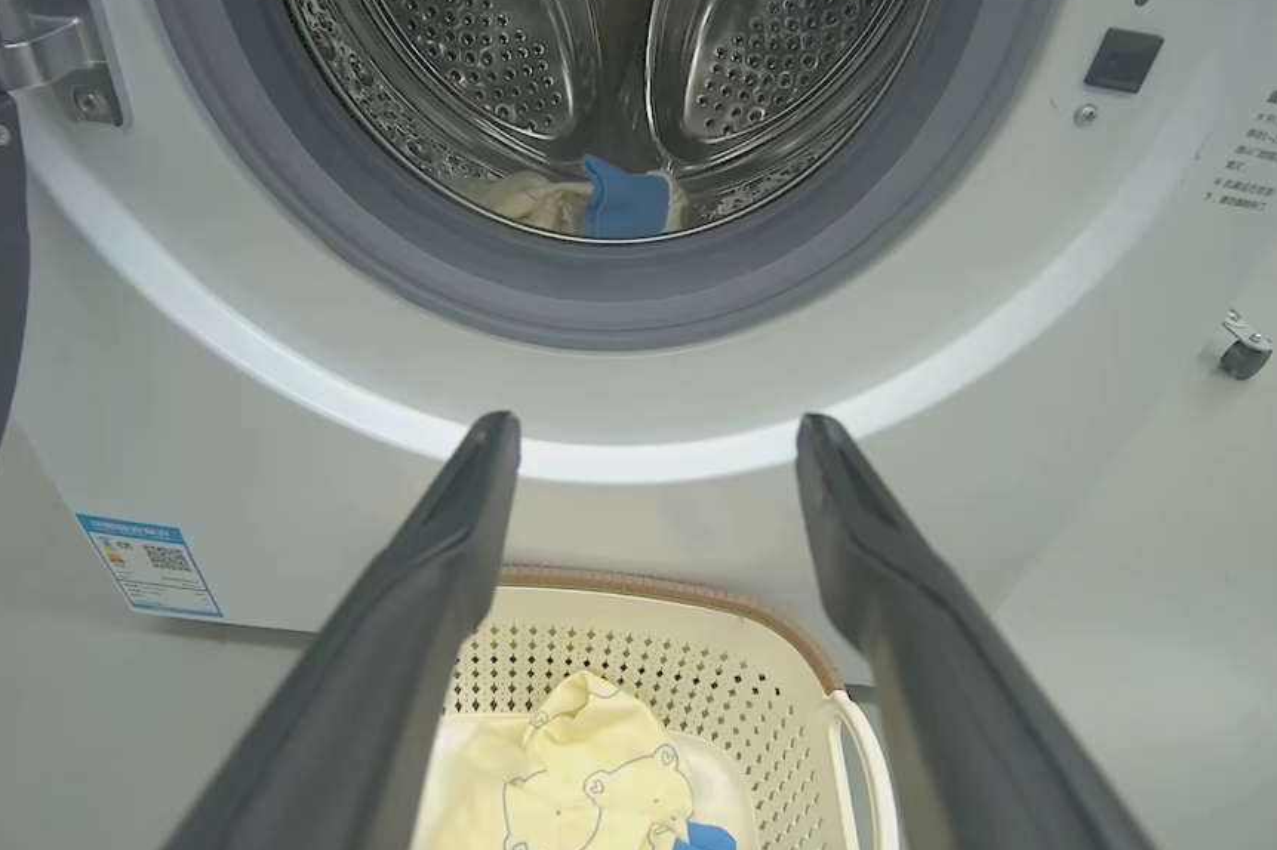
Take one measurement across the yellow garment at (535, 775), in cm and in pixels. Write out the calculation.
Real span ≈ 14.3 cm
Endpoints: (452, 775), (685, 775)
Span in pixels = 685 - 452 = 233 px
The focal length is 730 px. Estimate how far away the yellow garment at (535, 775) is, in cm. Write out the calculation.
Distance from the camera = focal length · real span / span in pixels = 730 · 14.3 / 233 = 44.8 cm
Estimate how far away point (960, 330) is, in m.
0.34
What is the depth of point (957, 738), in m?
0.06
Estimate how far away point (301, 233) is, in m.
0.32
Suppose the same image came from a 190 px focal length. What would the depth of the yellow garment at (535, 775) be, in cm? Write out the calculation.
Distance from the camera = focal length · real span / span in pixels = 190 · 14.3 / 233 = 11.7 cm
